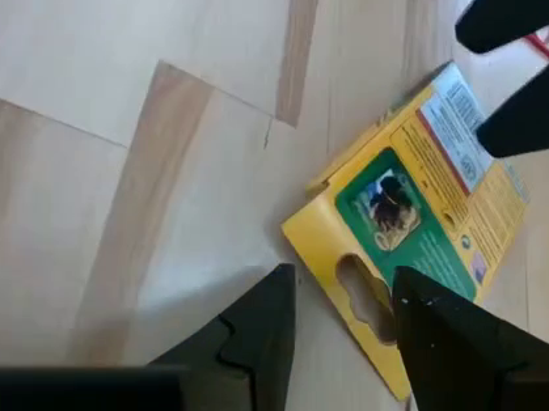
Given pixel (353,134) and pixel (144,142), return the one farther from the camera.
pixel (353,134)
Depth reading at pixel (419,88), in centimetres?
15 centimetres
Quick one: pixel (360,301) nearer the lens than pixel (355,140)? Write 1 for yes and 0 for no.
1
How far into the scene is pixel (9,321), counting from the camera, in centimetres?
7 centimetres
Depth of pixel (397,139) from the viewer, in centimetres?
12 centimetres
